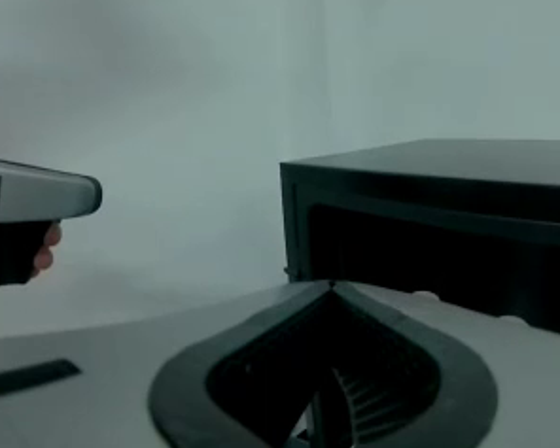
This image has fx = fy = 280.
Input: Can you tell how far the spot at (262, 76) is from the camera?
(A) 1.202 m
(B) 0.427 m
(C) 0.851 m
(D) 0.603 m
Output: (D) 0.603 m
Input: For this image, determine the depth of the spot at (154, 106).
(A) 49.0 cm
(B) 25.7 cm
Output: (A) 49.0 cm
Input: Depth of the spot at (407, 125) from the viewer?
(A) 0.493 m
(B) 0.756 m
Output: (A) 0.493 m
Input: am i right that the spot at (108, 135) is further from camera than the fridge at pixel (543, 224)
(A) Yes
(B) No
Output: (A) Yes
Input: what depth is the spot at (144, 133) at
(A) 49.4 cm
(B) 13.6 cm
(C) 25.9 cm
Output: (A) 49.4 cm
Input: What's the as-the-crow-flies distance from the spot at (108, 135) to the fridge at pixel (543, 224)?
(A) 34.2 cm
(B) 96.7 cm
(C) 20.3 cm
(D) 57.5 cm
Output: (D) 57.5 cm
